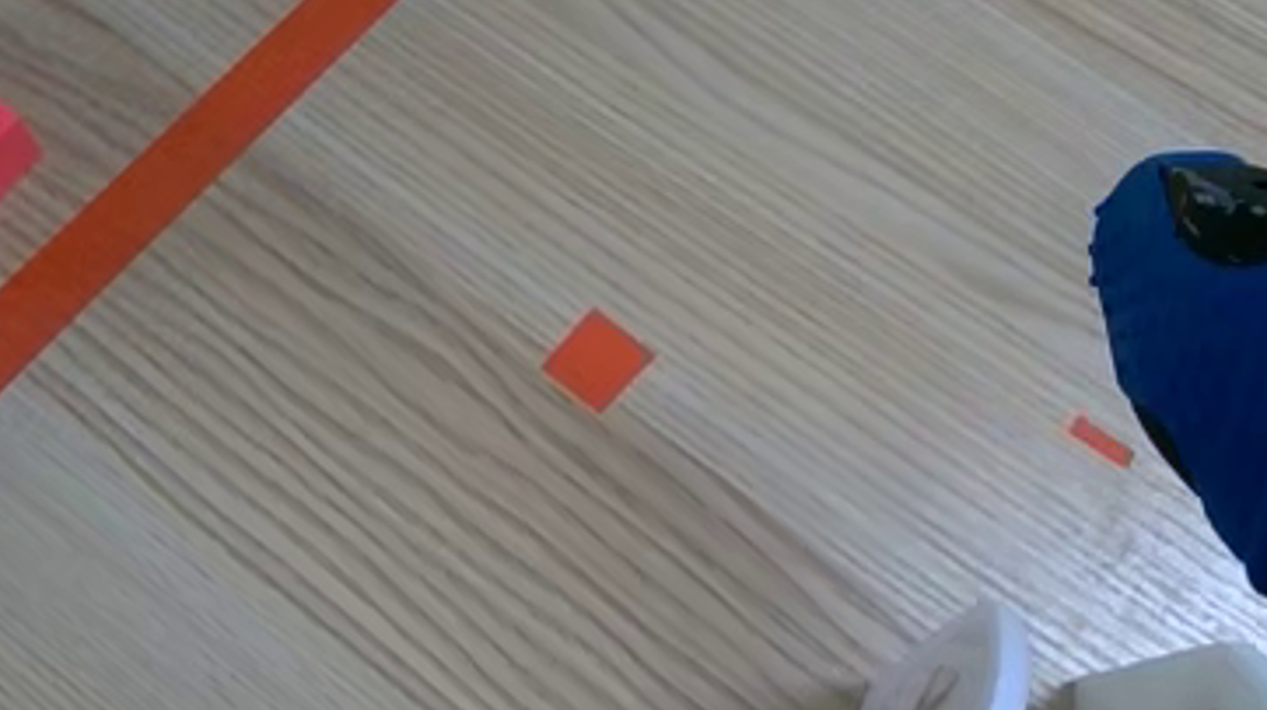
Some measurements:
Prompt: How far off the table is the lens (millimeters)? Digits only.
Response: 316

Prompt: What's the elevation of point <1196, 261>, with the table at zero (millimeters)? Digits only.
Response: 227

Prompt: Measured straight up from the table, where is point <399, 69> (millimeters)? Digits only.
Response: 0

